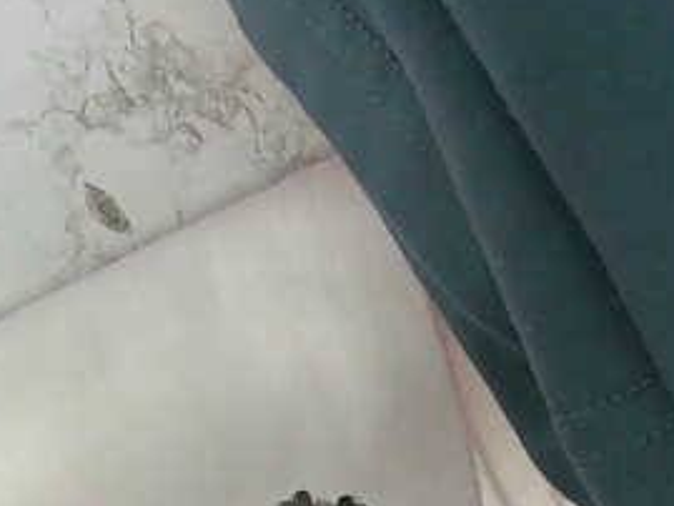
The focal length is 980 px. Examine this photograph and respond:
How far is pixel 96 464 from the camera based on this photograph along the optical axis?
204mm

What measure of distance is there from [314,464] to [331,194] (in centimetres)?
5.4

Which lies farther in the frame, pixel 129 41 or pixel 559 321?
pixel 129 41

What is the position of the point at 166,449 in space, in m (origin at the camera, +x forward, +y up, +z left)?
(0.202, -0.041, 0.036)

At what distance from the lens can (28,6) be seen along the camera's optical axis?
20.3cm

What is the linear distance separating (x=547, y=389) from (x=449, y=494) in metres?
0.071

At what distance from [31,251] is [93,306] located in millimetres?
18

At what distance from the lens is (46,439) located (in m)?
0.206

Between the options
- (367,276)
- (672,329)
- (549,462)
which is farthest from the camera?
(367,276)

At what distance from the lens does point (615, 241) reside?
0.379ft

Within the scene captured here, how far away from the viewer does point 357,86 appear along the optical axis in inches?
5.71

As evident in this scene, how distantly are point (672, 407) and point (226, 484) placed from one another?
0.357 ft

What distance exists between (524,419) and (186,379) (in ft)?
0.266

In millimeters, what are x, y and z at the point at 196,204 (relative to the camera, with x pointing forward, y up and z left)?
(199, 9, 28)

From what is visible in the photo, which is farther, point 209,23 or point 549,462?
point 209,23

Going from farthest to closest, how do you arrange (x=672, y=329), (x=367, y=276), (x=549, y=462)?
(x=367, y=276), (x=549, y=462), (x=672, y=329)

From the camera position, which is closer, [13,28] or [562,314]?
[562,314]

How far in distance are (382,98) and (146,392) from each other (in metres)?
0.091

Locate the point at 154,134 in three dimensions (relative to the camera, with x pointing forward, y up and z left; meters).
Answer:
(0.200, 0.023, 0.036)

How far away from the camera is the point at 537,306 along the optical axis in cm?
12.5

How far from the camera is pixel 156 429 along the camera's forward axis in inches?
7.95

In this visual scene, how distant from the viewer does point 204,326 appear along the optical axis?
0.200 m

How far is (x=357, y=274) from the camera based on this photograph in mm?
193
